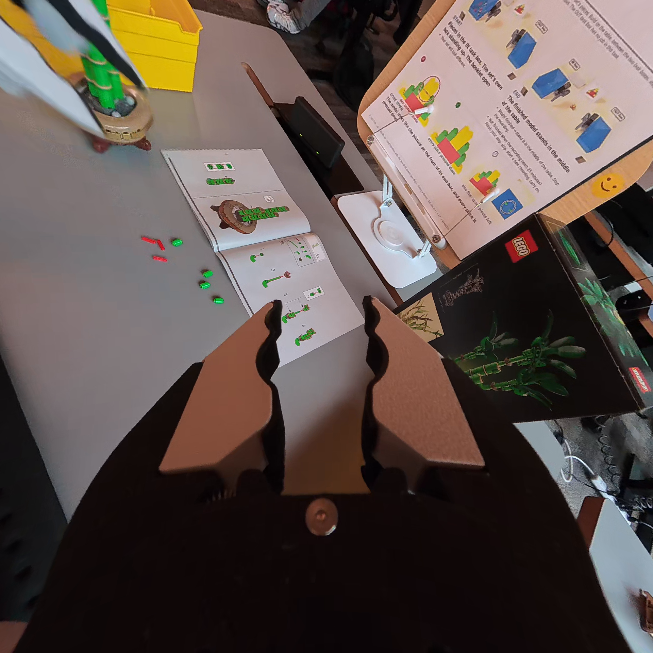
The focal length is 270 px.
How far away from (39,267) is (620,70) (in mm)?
654

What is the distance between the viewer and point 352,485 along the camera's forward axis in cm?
35.6

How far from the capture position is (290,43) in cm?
211.9

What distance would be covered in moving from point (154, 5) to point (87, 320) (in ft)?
2.00

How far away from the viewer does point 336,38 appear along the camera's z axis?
2440 mm

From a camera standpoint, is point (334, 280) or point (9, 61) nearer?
point (9, 61)

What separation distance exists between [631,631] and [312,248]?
30.96 inches

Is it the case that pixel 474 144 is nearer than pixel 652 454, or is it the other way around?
pixel 474 144

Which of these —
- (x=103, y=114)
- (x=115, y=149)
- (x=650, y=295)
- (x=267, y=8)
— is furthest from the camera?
(x=267, y=8)

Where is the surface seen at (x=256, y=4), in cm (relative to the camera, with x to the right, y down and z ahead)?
(-54.4, -248.9, 212.1)

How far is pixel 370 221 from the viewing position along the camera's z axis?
0.57 m

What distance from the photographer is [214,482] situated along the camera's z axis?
0.202ft

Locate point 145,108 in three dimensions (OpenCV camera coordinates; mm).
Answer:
(-252, -304, 382)

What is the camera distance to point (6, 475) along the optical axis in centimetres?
22.5

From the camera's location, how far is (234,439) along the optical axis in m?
0.07

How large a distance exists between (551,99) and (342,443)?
19.11 inches

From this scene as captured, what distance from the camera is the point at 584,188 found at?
0.32m

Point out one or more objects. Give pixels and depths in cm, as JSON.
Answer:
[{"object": "open instruction booklet", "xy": [254, 226], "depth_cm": 43.5}, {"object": "black set box", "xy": [530, 335], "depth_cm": 27.1}, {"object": "white stand", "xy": [388, 236], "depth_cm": 56.4}, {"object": "grey table", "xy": [88, 318], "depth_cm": 30.6}, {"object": "printed sheet", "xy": [495, 106], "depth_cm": 34.6}]
